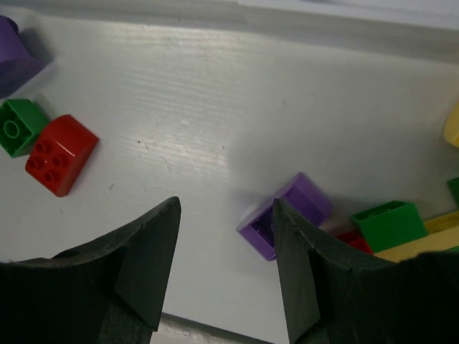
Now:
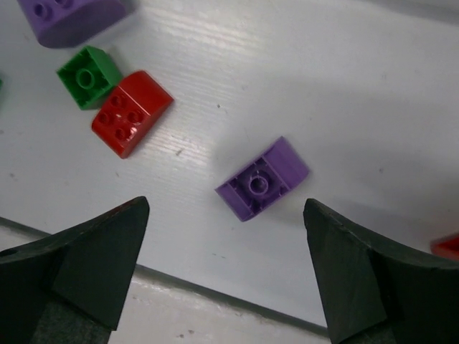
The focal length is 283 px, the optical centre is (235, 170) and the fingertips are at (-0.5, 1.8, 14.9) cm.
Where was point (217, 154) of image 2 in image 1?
[145, 186]
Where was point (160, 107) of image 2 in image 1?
[85, 147]
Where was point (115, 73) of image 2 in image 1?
[41, 120]
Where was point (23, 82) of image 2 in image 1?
out of view
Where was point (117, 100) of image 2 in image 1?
[42, 147]
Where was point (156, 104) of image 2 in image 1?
[82, 146]
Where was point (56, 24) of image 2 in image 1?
out of view
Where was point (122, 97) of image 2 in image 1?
[45, 143]
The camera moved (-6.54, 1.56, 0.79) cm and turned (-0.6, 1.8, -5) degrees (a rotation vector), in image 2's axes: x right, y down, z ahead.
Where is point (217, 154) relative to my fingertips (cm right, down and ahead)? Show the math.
Match in image 1: (145, 186)
Lens distortion: small
Without the rotation = (145, 186) rotated by (0.6, -1.8, 5) degrees = (134, 175)
Parallax in x = 134 - 217 = -83 px
Pixels from centre = 134 - 235 = -101 px
Depth = (focal length · move right - pixels from centre · move ahead) / parallax = (283 · (-6.54) - (-101) · 0.79) / (-83) = (-1850.82 - (-79.79)) / (-83) = -1771.03 / (-83) = 21.3 cm
Right of the camera = (x - centre x) · depth / focal length = (217 - 235) · 21.3 / 283 = -1.4 cm
Down from the camera = (y - centre y) · depth / focal length = (154 - 170) · 21.3 / 283 = -1.2 cm
Offset = (right, down, depth) - fingertips = (-1.4, -1.2, 21.3) - (-0.5, 1.8, 14.9) = (-0.9, -3.0, 6.4) cm
Between the fingers? no
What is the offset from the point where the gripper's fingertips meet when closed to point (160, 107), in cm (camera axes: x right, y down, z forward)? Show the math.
Match in image 1: (85, 147)
Lens distortion: small
Without the rotation = (85, 147) rotated by (0.6, -1.8, 5) degrees = (76, 130)
Parallax in x = 76 - 160 = -84 px
Pixels from centre = 76 - 235 = -159 px
Depth = (focal length · move right - pixels from centre · move ahead) / parallax = (283 · (-6.54) - (-159) · 0.79) / (-84) = (-1850.82 - (-125.61)) / (-84) = -1725.21 / (-84) = 20.5 cm
Right of the camera = (x - centre x) · depth / focal length = (160 - 235) · 20.5 / 283 = -5.4 cm
Down from the camera = (y - centre y) · depth / focal length = (107 - 170) · 20.5 / 283 = -4.6 cm
Offset = (right, down, depth) - fingertips = (-5.4, -4.6, 20.5) - (-0.5, 1.8, 14.9) = (-4.9, -6.4, 5.6) cm
Between the fingers? no
